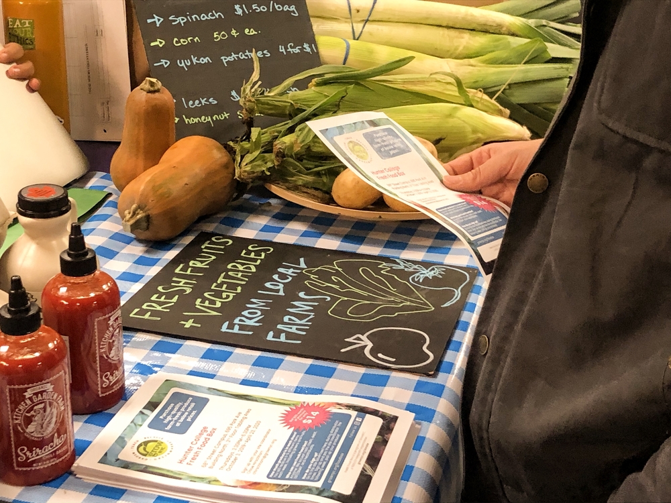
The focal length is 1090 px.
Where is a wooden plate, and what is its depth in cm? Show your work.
Pixel: (346, 211)
Edges: (266, 187), (425, 219)
Apparent size = √((425 - 266)² + (219 - 187)²) = 162 px
True size ≈ 19.5 cm
Distance = focal length · true size / apparent size = 1090 · 19.5 / 162 = 131.2 cm
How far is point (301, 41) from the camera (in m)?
1.492
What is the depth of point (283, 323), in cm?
108.5
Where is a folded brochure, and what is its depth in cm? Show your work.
Pixel: (414, 178)
Edges: (325, 118), (500, 241)
Apparent size = √((500 - 325)² + (241 - 118)²) = 214 px
True size ≈ 22.4 cm
Distance = focal length · true size / apparent size = 1090 · 22.4 / 214 = 114.1 cm
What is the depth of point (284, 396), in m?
0.983
